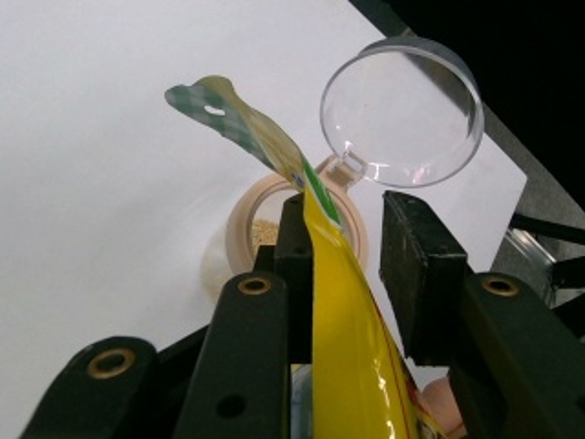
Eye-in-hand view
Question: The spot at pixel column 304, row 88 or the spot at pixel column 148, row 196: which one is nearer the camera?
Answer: spot at pixel column 148, row 196

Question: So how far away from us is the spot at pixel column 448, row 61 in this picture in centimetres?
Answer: 16.3

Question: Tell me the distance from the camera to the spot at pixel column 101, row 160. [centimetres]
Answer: 27.9

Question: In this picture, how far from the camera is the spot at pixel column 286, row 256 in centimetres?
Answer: 8.4

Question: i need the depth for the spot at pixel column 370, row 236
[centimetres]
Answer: 34.3

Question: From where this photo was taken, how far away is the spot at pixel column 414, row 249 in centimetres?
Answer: 8.3

